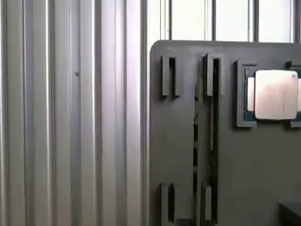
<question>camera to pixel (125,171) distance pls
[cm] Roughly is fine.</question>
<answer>Approximately 30 cm.</answer>
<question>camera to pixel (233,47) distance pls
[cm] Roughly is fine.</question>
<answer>Approximately 30 cm.</answer>
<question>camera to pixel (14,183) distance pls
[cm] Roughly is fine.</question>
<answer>Approximately 30 cm.</answer>
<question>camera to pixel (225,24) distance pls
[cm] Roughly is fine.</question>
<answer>Approximately 31 cm.</answer>
